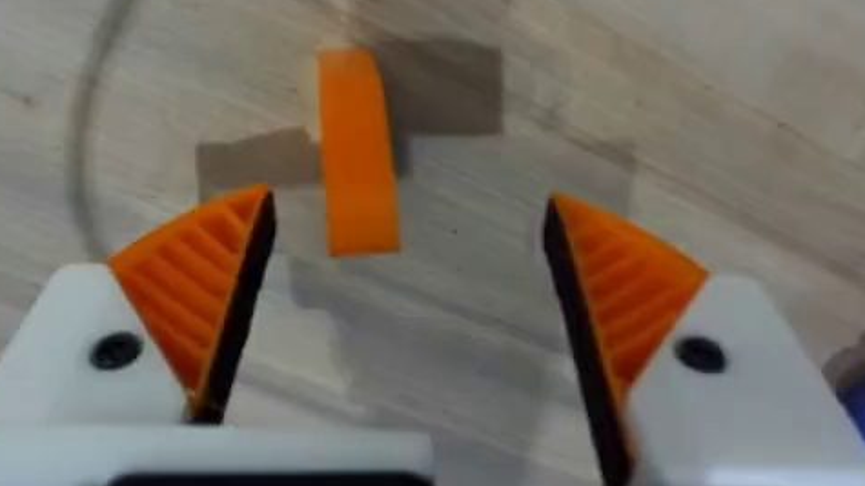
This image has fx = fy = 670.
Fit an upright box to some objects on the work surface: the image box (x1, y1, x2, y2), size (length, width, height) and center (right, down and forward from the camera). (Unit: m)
orange block: [319, 51, 399, 257], [0.041, 0.019, 0.087], [-0.025, -0.035, 0.206] m

